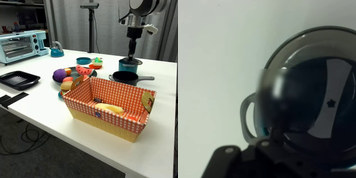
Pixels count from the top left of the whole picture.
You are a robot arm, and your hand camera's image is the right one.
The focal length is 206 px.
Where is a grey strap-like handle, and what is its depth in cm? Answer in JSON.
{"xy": [336, 82], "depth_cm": 15.3}
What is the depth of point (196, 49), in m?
0.235
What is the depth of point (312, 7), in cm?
22.0
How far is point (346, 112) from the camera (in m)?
0.162
